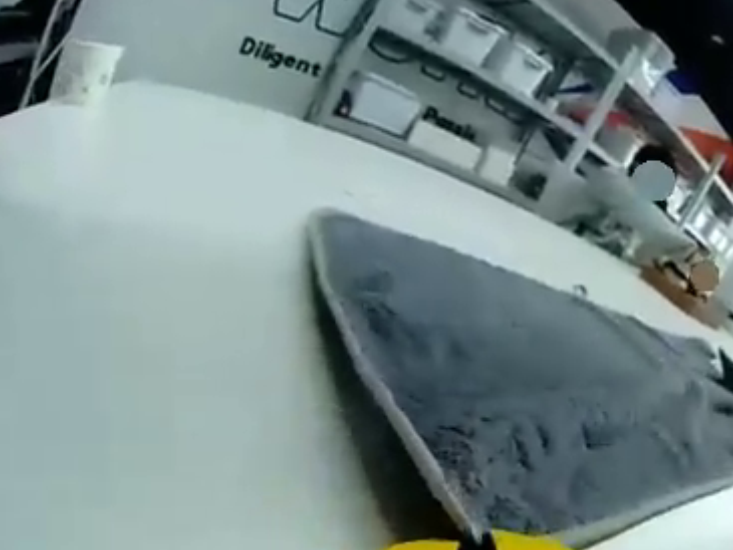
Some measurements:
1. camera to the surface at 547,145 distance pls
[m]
2.986 m
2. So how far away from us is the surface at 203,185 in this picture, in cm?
33.7 cm
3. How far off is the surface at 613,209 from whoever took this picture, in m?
1.541 m
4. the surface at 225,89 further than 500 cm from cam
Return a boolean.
false
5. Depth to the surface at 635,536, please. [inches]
5.3 in
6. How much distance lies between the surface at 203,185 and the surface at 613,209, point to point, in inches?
65.8 in
